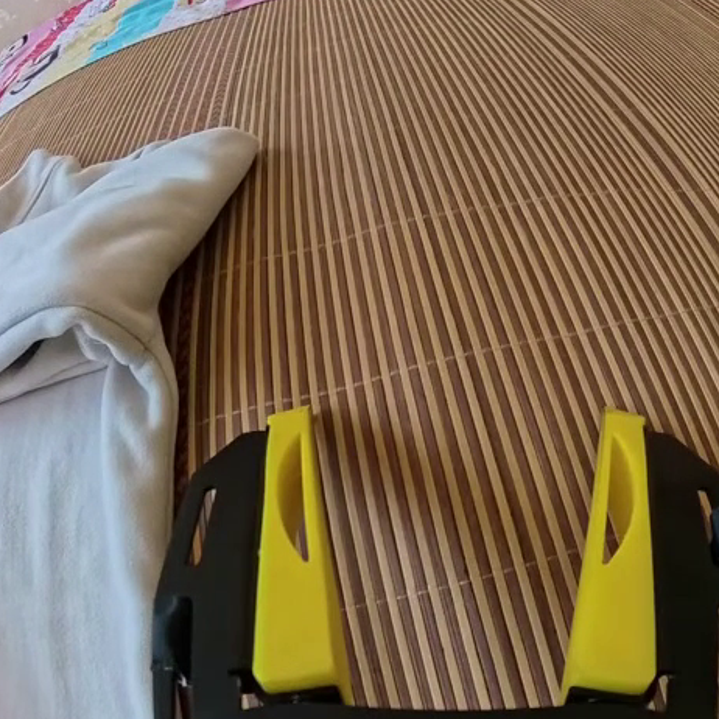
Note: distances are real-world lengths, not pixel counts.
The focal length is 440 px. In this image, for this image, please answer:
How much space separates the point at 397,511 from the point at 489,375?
0.071 metres

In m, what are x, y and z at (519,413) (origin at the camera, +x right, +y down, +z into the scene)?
(0.067, 0.022, 0.175)

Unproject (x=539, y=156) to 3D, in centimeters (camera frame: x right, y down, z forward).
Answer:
(10.9, -13.4, 25.4)

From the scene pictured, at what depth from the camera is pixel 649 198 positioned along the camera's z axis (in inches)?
8.77

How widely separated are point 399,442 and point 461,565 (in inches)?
2.21

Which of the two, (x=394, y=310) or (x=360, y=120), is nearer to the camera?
(x=394, y=310)

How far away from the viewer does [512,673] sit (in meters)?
0.127

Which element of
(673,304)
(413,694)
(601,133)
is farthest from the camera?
(601,133)

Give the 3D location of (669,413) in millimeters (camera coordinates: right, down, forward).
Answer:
(135, 21, 160)

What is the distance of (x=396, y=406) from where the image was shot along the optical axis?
18.7 cm

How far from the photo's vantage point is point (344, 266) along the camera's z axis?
9.09 inches

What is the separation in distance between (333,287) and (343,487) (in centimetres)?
10.2

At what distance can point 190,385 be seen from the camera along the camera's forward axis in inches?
8.46

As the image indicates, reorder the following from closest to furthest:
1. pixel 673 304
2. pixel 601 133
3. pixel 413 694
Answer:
pixel 413 694, pixel 673 304, pixel 601 133

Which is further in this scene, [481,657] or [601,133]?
[601,133]

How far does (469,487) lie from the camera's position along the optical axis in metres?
0.164

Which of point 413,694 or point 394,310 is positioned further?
point 394,310

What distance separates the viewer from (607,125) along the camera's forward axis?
0.266 m

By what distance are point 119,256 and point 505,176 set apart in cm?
21.7

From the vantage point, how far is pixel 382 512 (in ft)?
0.549

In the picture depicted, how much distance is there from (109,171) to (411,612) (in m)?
0.376

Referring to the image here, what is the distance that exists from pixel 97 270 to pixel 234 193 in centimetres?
11.5

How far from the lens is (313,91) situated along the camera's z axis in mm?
345
